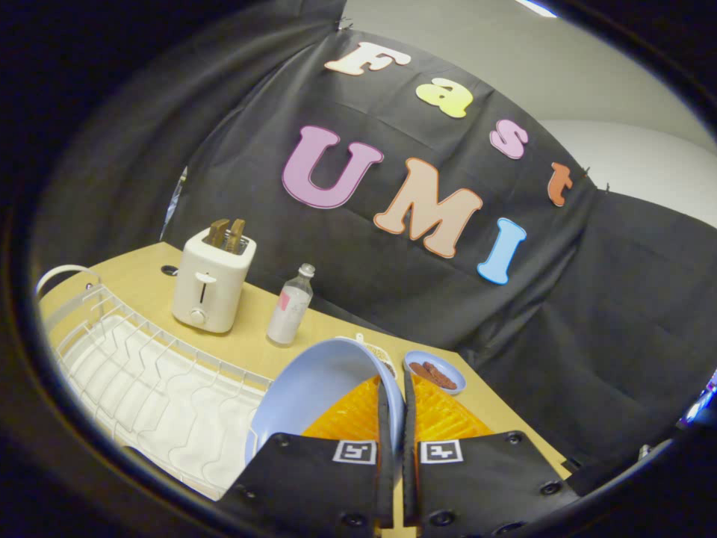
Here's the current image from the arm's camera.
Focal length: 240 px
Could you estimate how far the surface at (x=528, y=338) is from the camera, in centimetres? 87.6 cm
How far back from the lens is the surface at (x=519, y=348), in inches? 34.9 in
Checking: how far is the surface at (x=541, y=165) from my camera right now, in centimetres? 80.8 cm
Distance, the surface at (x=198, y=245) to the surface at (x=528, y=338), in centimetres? 123.8 cm
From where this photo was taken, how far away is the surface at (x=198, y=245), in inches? 13.7 in
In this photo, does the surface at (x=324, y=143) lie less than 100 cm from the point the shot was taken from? yes
